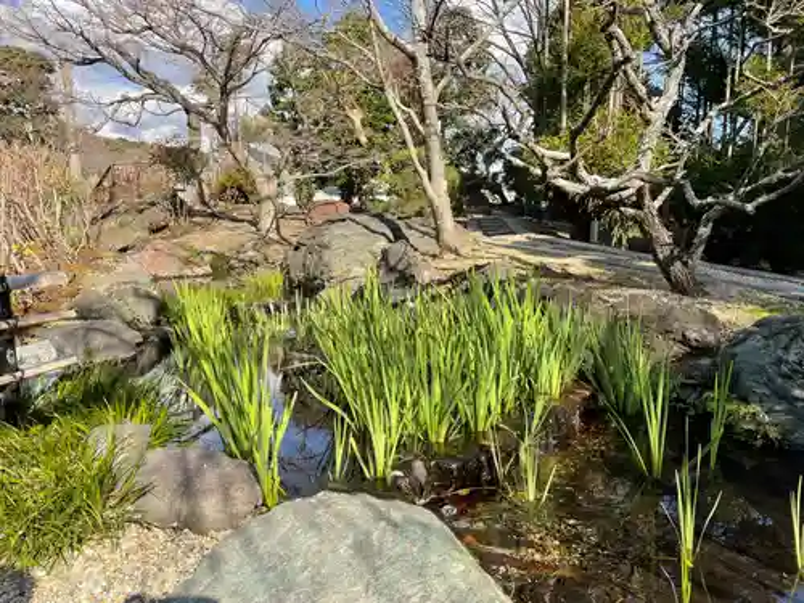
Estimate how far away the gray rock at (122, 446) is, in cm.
228.3
